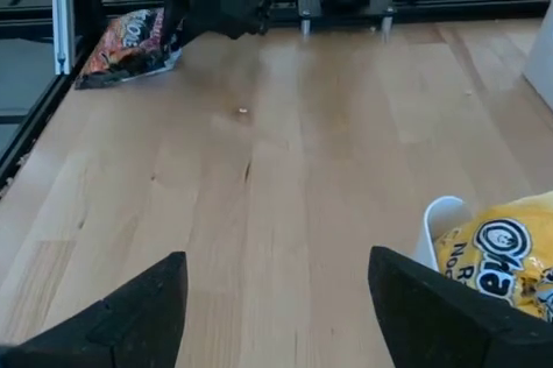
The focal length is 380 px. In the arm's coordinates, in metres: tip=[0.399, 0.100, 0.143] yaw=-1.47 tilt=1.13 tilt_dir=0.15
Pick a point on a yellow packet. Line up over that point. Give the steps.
Yellow packet: pixel (524, 252)
Spot straight below the gripper: below the image
Gap right in the image ≈ 0.110 m
Gap up in the image ≈ 0.039 m
Image right, in the arm's axes = (cos(yaw), sin(yaw)) = (cos(-1.47), sin(-1.47)) = (0.101, -0.995)
Image up, in the arm's axes = (-sin(yaw), cos(yaw)) = (0.995, 0.101)
Move = gap right * image right + gap up * image up = 0.110 * (0.101, -0.995) + 0.039 * (0.995, 0.101) = (0.050, -0.106) m
New position = tip + move = (0.399, 0.100) + (0.050, -0.106) = (0.449, -0.006) m
Distance to move = sqrt(0.050^2 + (-0.106)^2) = 0.117 m
Lined up before the move (within 0.02 m)? 0.117 >= 0.02, so no
